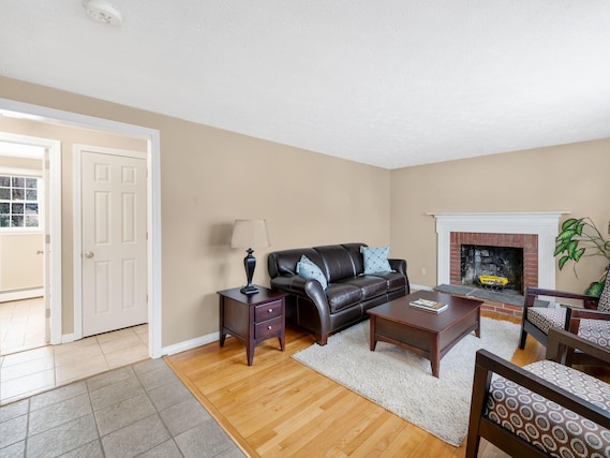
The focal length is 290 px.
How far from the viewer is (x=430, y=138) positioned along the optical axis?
11.7 feet

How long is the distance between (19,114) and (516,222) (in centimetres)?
556

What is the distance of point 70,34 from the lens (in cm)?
165

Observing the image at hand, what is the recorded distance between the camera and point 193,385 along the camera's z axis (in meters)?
2.33

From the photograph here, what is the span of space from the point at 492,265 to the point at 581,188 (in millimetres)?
1588

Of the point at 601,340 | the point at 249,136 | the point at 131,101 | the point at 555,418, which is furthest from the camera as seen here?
the point at 249,136

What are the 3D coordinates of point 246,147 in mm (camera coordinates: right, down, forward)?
(-685, -957, 3413)

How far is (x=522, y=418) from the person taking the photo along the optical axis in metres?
1.25

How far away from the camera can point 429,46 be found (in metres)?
1.67

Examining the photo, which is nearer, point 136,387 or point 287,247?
point 136,387

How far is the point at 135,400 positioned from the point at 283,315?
1.31 m

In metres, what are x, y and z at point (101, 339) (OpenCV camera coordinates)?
(-2.22, 1.21, 3.25)

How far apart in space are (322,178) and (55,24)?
126 inches

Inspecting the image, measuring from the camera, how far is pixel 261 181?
355cm

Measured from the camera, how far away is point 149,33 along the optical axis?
63.8 inches

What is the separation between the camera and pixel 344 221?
4725mm

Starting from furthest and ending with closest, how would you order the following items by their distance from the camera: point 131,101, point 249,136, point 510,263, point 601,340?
point 510,263
point 249,136
point 131,101
point 601,340

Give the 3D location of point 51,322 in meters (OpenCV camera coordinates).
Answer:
(-2.61, 0.97, 3.10)

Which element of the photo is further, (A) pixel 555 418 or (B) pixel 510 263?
(B) pixel 510 263

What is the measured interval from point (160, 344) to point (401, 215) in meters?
4.34

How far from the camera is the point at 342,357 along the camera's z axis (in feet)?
8.77

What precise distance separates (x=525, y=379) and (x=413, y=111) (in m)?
2.29

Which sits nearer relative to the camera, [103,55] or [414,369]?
[103,55]
